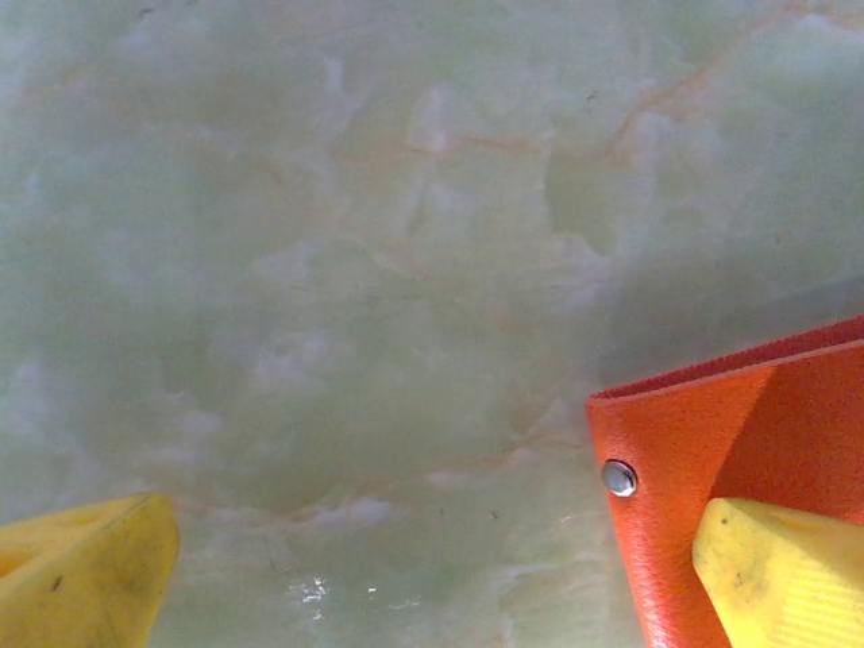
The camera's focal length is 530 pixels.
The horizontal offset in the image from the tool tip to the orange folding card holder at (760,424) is 2 inches to the right.
